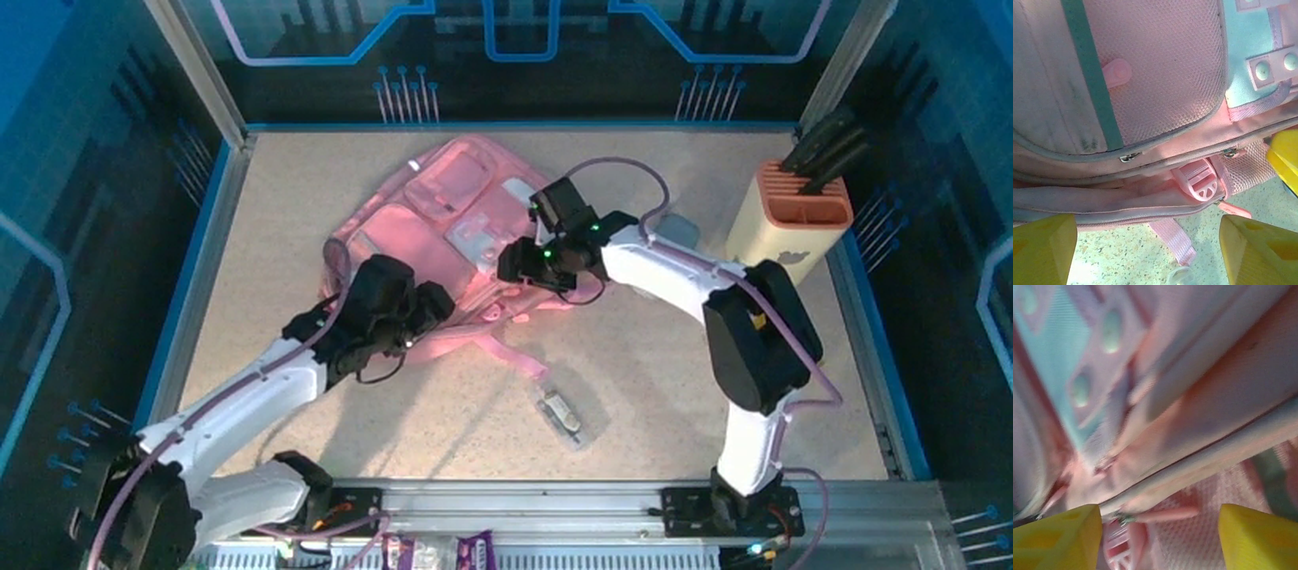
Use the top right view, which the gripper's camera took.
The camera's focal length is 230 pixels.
Operator: How much further along its pointing direction must the tool tip go to reach the level of the pink buckle at (1198, 181)?
Robot: 8.5 centimeters
Operator: In this picture, the pink buckle at (1198, 181) is left of the gripper or right?
Robot: Right
